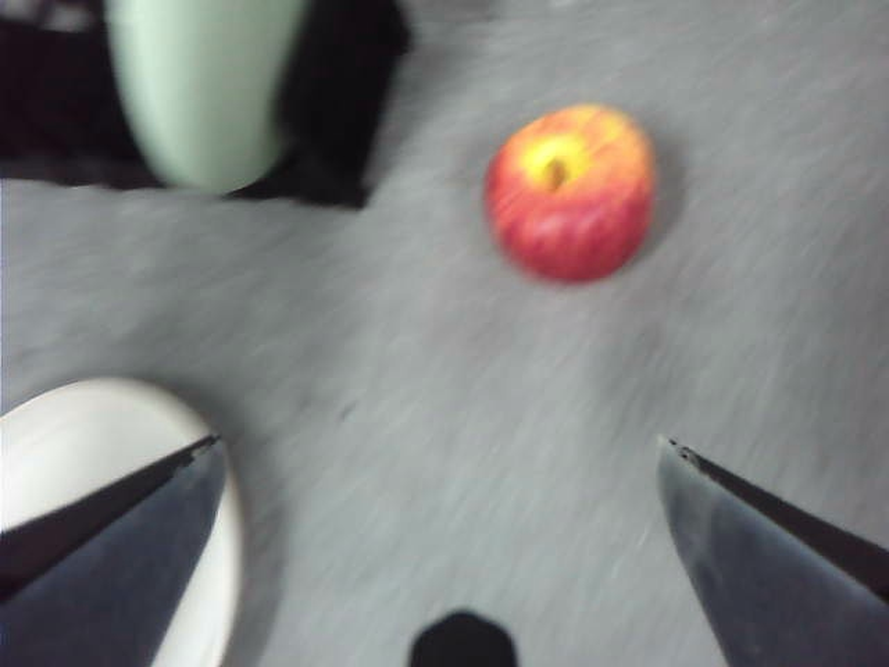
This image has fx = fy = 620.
1. how far should the hand go to the side and up or down to be in front of the apple
Roughly is fine.
2 inches right, 1 inch up
2. Robot, how far forward along the tool axis is the apple from your fingertips? Roughly is fine.
About 6 inches
